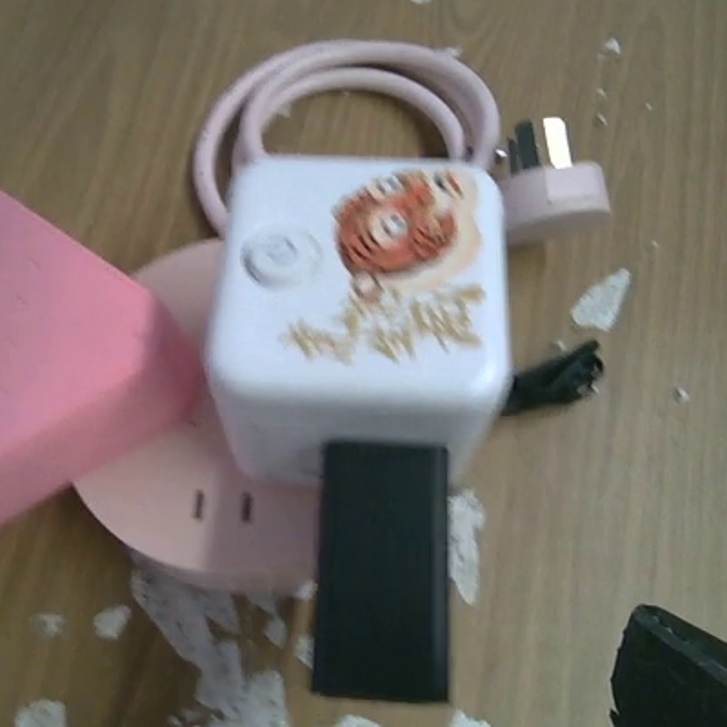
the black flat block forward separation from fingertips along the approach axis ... 35 millimetres
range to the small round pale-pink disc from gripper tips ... 94 millimetres
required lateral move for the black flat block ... right
